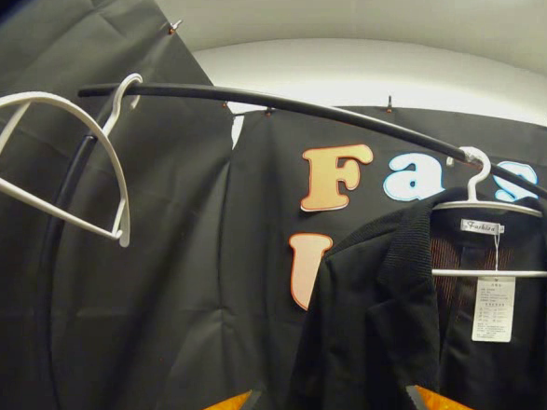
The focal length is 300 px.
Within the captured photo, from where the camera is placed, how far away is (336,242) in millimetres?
999

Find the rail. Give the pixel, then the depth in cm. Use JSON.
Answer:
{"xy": [298, 105], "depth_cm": 32.7}

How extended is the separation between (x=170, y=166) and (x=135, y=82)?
0.713 m

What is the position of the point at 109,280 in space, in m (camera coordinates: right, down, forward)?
(-0.453, 0.200, 0.694)

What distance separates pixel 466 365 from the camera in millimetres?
236

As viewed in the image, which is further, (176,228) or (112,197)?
(176,228)

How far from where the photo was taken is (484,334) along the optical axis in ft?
0.790

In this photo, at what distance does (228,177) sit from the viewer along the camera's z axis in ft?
4.241

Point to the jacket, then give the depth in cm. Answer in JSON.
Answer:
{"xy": [402, 280], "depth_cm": 28.3}

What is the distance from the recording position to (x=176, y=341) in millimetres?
872

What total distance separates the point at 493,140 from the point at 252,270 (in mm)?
1156

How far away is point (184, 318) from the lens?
92.7 cm

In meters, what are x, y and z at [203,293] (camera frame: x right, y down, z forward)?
(-0.262, 0.345, 1.012)

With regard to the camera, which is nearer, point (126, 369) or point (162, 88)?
point (162, 88)

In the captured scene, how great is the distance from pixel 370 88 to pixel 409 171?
0.762m

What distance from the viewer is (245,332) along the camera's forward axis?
0.987 meters

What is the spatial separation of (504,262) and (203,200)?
104.2 centimetres

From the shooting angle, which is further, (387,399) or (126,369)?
(126,369)

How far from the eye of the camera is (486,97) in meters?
1.281
